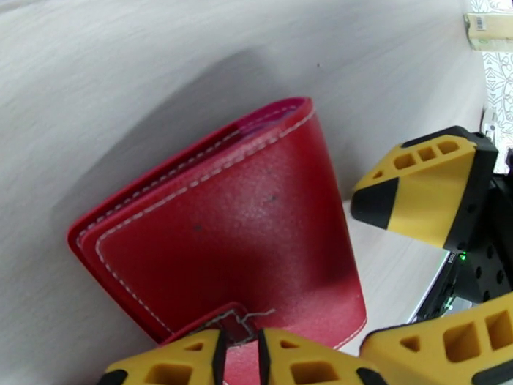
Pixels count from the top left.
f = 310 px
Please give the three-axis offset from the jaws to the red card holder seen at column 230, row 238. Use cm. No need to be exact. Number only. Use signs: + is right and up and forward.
(0, 4, 1)
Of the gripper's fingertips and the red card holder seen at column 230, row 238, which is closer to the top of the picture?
the red card holder seen at column 230, row 238
